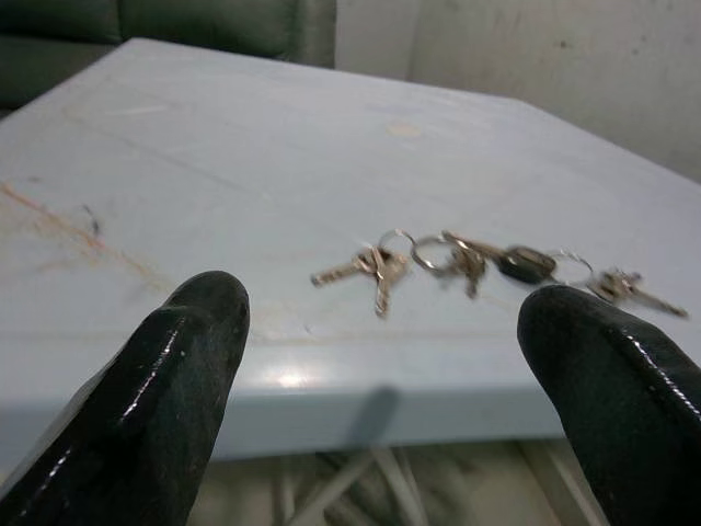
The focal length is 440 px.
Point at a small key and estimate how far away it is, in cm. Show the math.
Location: (521, 263)
Edges: (444, 231), (551, 275)
Size in pixels = √((551 − 444)² + (275 − 231)²) = 116 px
True size ≈ 7.8 cm
Distance = focal length × true size ÷ size in pixels = 440 × 7.8 ÷ 116 = 29.6 cm
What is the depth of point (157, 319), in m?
0.07
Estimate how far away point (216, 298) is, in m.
0.09
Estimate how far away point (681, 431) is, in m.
0.06
